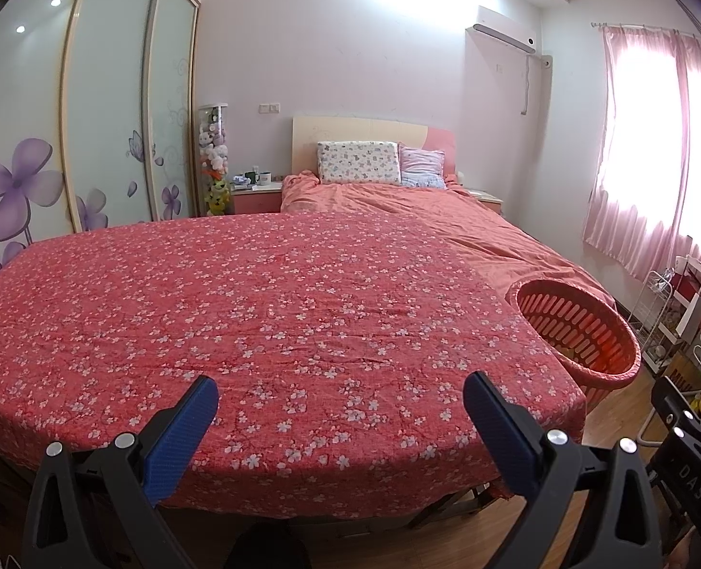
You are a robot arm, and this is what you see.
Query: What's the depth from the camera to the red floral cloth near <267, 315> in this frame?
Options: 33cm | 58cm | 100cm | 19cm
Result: 33cm
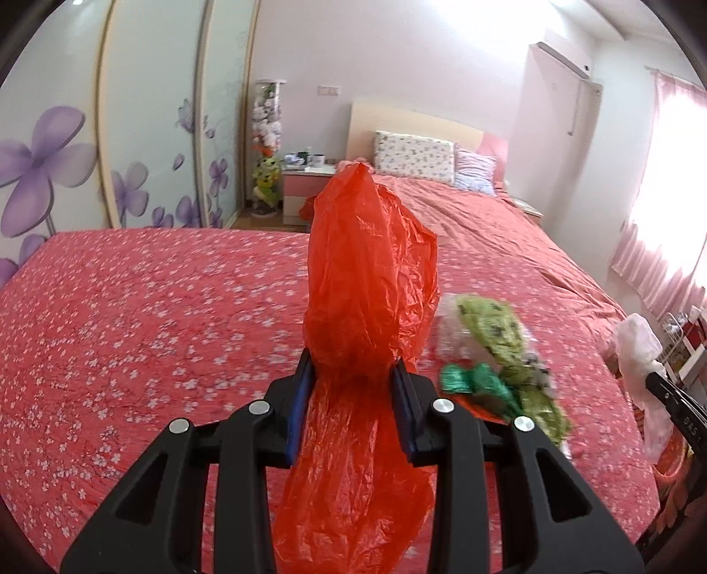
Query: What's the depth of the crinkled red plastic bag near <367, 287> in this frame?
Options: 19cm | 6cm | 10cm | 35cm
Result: 10cm
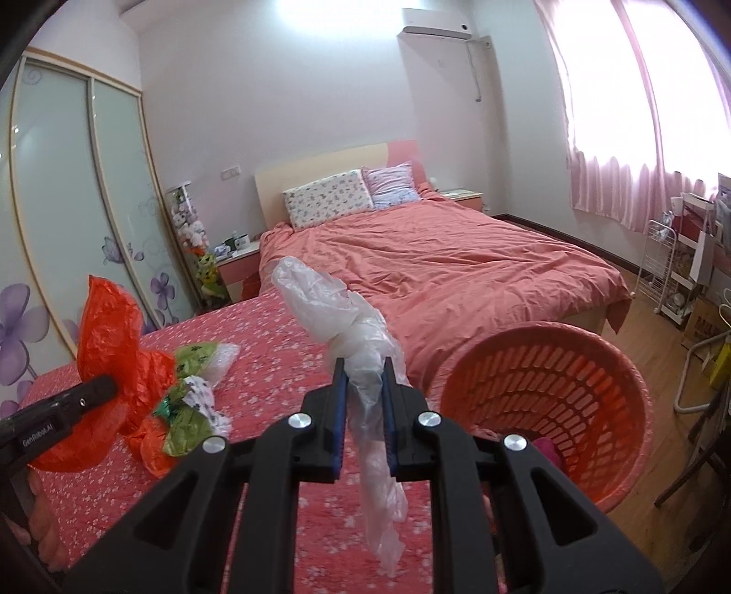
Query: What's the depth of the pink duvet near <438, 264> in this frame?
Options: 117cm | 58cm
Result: 117cm
